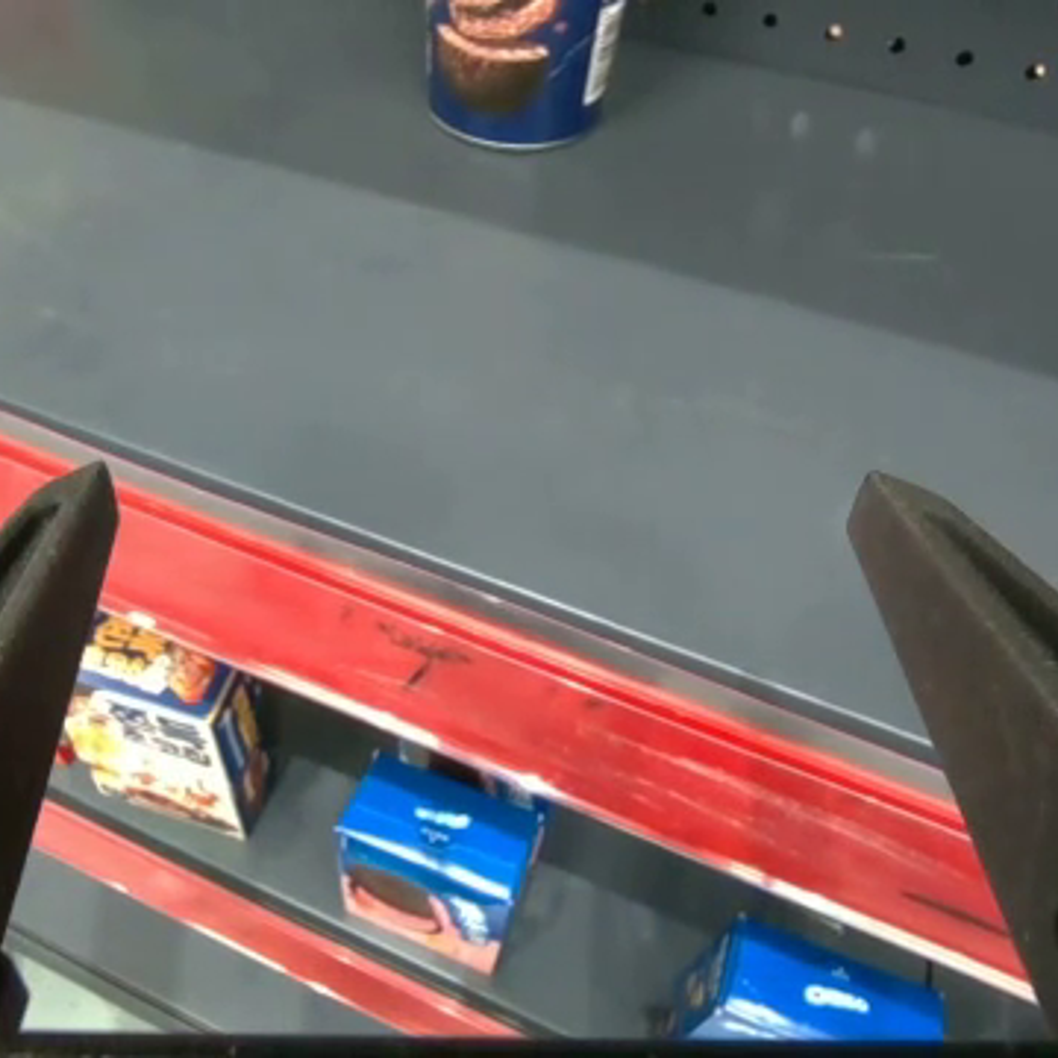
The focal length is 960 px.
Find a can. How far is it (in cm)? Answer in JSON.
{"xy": [524, 60], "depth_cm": 35.1}
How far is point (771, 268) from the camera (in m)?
0.340
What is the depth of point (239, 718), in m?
0.535
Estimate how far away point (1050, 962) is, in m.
0.084
